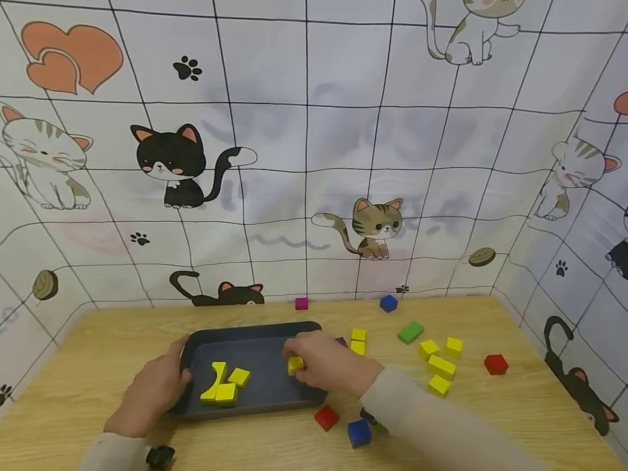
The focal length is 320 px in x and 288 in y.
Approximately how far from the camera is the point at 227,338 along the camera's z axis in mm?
708

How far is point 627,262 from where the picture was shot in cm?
41.8

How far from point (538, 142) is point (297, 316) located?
24.50 inches

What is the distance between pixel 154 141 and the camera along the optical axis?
0.528m

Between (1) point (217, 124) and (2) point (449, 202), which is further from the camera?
(2) point (449, 202)

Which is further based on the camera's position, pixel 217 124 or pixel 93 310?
pixel 93 310

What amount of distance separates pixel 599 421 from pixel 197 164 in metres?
0.824

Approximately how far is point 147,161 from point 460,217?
1.955 feet

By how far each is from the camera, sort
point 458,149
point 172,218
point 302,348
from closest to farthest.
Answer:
point 302,348 < point 458,149 < point 172,218

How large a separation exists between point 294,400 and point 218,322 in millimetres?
270

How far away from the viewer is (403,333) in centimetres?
69.3

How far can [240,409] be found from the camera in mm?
564

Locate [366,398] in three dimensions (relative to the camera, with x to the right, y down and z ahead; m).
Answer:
(0.072, 0.245, 0.432)

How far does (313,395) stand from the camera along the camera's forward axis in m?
0.577

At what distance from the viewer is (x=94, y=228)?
0.633m

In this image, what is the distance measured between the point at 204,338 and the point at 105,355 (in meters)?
0.178

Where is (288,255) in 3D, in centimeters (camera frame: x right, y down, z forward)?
(-5.2, 4.7, 69.9)

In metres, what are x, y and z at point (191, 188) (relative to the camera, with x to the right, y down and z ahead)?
(-0.213, -0.092, 0.589)

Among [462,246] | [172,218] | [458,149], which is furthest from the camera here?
[462,246]

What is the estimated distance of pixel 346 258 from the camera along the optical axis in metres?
0.710

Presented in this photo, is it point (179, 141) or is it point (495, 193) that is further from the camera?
point (495, 193)

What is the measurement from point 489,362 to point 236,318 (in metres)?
0.546

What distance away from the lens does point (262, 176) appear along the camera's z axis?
0.585 metres
